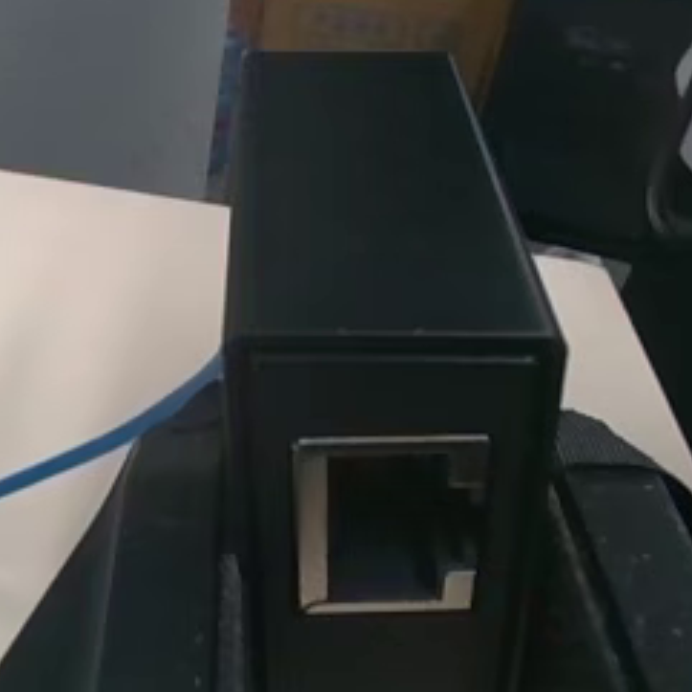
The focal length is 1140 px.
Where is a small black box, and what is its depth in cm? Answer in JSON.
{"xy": [394, 351], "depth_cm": 6.9}
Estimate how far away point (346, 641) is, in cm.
7.8
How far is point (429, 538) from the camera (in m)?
0.074
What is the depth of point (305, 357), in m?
0.069
